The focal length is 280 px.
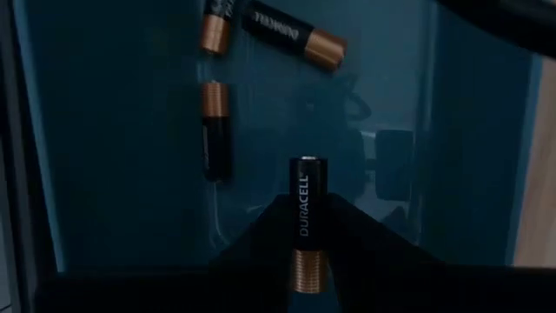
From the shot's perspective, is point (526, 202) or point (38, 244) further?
point (38, 244)

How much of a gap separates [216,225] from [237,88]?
2.88 inches

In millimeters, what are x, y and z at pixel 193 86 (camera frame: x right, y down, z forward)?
(-42, -35, 136)

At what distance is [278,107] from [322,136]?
0.086ft

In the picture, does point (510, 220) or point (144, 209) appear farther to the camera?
point (144, 209)

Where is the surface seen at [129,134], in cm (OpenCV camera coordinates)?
(-5.6, -0.9, 10.4)

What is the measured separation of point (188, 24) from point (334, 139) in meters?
0.088

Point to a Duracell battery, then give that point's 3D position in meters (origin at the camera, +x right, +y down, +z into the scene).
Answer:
(306,221), at (0.009, 0.022, 0.098)

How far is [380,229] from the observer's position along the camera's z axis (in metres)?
0.075

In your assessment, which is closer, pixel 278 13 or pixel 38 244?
pixel 278 13

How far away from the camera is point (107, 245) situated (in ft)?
0.312

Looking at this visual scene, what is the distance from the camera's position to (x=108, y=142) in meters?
0.095

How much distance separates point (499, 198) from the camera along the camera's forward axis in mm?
94

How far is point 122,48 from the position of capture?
0.099 m

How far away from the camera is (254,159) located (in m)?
0.147

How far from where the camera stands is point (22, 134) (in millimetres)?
149

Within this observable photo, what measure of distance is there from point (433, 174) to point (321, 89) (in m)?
0.067

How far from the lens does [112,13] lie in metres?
0.094
